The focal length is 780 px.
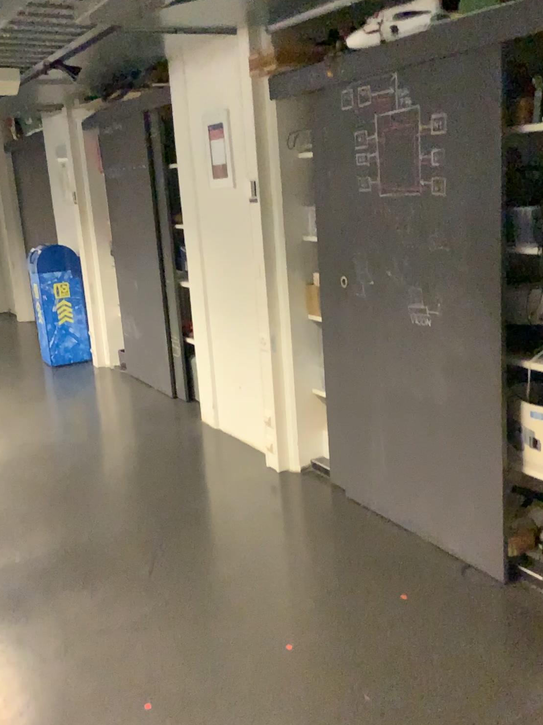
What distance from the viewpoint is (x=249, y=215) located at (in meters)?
3.95

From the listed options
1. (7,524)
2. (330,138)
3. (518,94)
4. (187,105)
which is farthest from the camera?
(187,105)

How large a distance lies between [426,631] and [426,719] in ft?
1.45

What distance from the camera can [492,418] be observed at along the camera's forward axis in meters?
2.81

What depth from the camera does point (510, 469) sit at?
3.05m

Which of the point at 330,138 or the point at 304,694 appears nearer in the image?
the point at 304,694

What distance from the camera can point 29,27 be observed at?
286 cm

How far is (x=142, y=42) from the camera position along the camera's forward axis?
3935 millimetres

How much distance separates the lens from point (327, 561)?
315 cm

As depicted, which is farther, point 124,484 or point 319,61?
point 124,484

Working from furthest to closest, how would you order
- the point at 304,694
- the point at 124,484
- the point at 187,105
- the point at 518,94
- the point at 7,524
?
the point at 187,105 > the point at 124,484 > the point at 7,524 > the point at 518,94 > the point at 304,694

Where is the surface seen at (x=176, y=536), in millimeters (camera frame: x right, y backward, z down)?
(-421, -3493, 768)

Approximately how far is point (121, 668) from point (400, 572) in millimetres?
1102

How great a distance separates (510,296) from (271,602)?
143 cm

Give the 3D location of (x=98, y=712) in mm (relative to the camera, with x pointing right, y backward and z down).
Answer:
(-510, -2352, 1037)

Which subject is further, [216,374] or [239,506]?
[216,374]

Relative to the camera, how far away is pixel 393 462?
3.37 meters

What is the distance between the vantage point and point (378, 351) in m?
3.33

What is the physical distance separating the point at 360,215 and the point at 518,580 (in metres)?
1.57

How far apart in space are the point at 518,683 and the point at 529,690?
0.04 m

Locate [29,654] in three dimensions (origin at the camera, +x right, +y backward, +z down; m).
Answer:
(-0.82, -2.68, 0.98)

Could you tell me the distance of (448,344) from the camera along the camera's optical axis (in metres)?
2.91

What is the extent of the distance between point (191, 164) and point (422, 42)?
2.17 m
